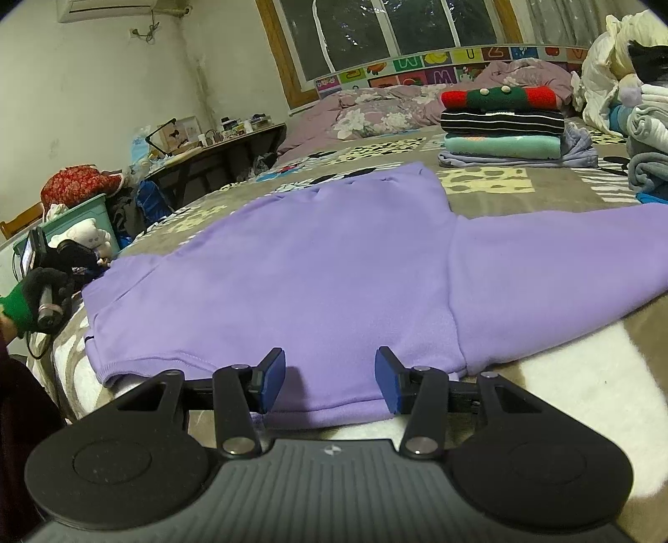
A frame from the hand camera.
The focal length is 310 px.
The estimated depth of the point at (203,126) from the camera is 7 feet.
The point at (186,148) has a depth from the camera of 6 feet.
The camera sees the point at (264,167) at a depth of 6 feet.
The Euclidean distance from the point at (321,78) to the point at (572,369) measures 7 feet.
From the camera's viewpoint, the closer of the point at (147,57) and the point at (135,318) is the point at (135,318).
